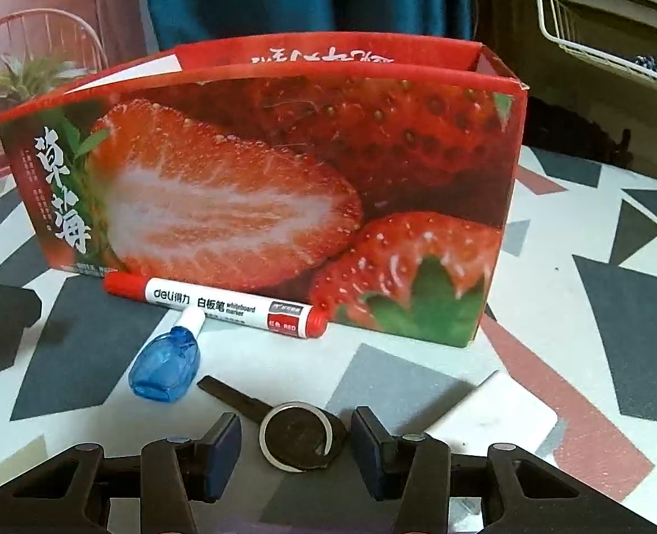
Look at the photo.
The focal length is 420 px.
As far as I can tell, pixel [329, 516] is one hundred thirty-two millimetres from the camera.
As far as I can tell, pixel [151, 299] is two hundred twenty-six millimetres from the camera.
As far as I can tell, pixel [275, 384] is one hundred eighty-four millimetres from the camera.
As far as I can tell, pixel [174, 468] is seventy-three millimetres from the camera.
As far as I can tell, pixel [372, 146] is one hundred fifty-five millimetres from the camera.
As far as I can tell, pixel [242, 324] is two hundred fifteen millimetres from the camera.
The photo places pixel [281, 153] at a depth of one hundred sixty-seven millimetres.
